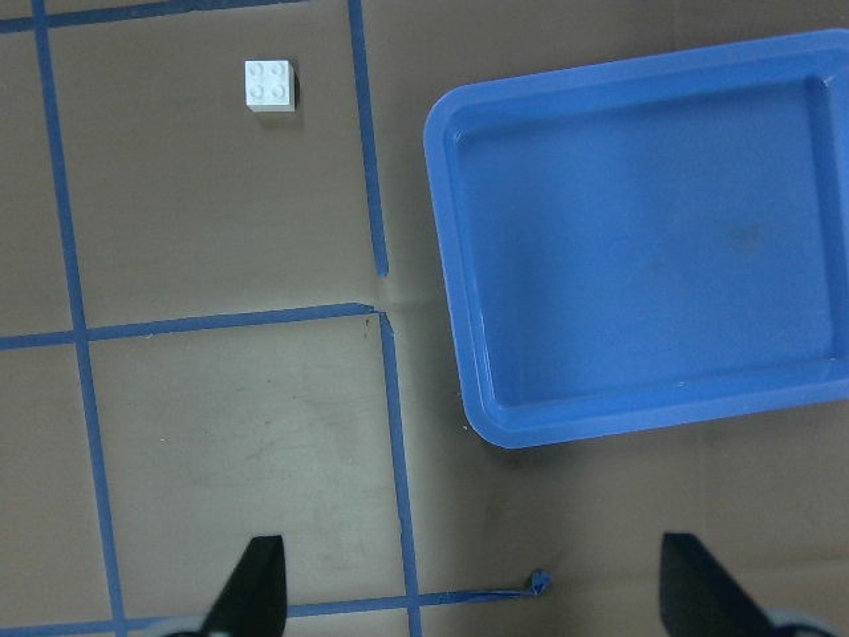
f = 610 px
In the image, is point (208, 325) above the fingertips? yes
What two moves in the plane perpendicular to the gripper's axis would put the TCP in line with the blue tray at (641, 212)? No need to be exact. right 6 in and up 4 in
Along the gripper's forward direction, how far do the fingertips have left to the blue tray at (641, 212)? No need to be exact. around 13 in
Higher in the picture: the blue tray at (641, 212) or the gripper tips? the blue tray at (641, 212)
